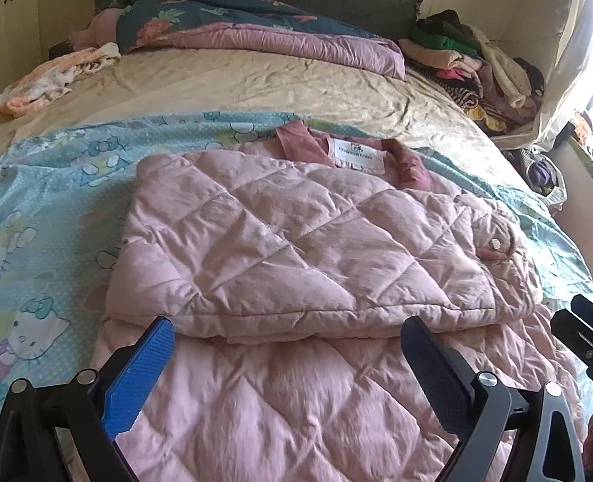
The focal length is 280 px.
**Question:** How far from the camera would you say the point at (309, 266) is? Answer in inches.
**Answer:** The distance between the lens and the point at (309, 266) is 7.4 in.

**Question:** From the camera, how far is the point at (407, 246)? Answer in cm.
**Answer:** The depth of the point at (407, 246) is 21.8 cm.

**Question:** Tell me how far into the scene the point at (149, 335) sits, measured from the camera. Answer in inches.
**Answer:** The camera is separated from the point at (149, 335) by 3.4 in.

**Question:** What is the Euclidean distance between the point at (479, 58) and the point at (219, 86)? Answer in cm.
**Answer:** A straight line from the point at (479, 58) to the point at (219, 86) would be 158.0 cm long.

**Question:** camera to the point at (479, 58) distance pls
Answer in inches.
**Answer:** Measured from the camera, the point at (479, 58) is 43.6 in away.

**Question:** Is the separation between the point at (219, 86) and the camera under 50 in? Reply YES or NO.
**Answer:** YES

